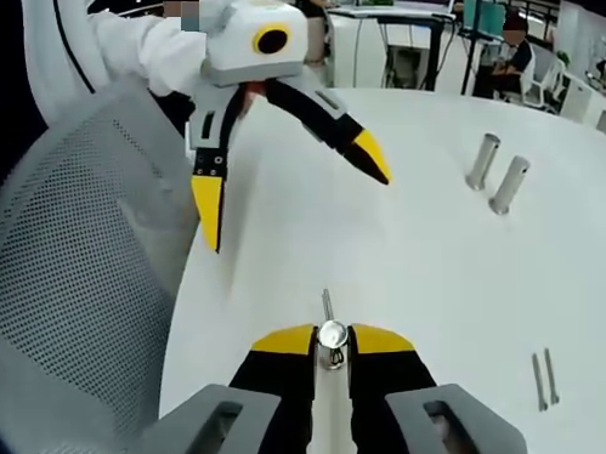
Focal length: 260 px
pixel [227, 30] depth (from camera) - 0.128 m
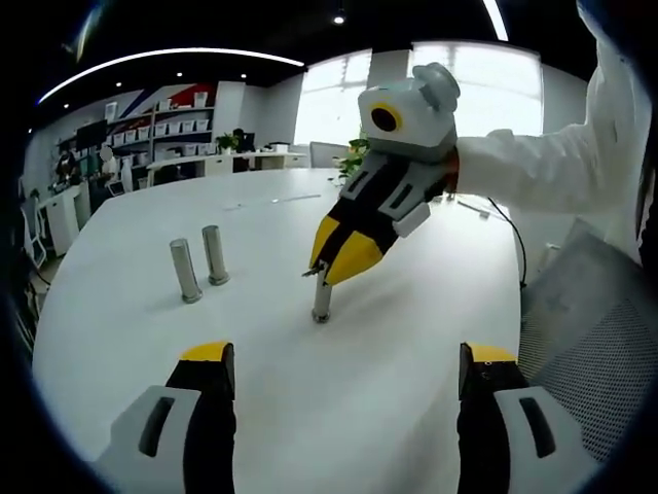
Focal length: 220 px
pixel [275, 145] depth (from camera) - 3.457 m
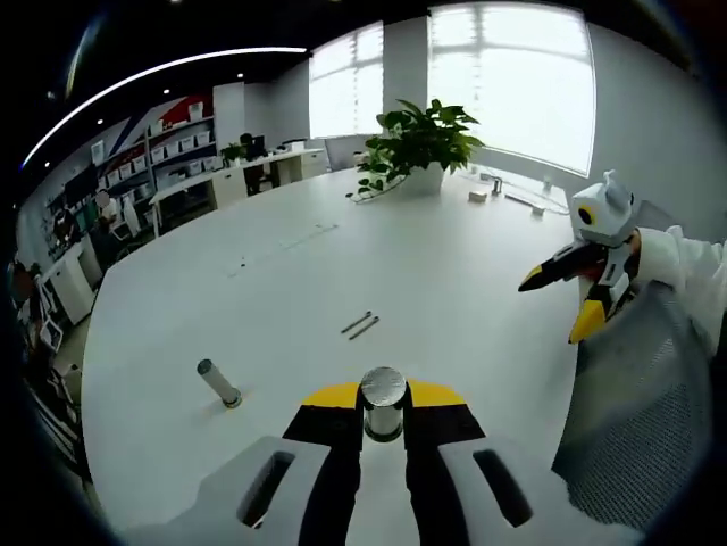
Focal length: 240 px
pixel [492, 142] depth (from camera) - 1.953 m
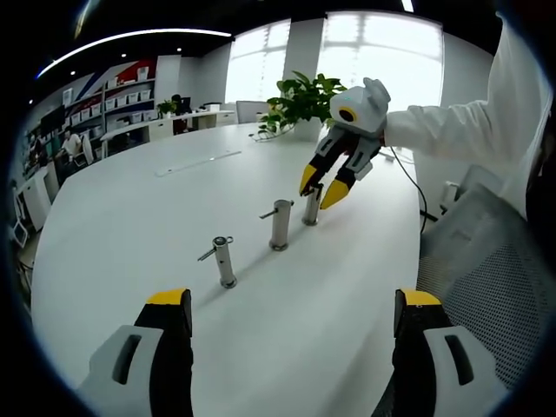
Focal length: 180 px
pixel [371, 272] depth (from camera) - 0.219 m
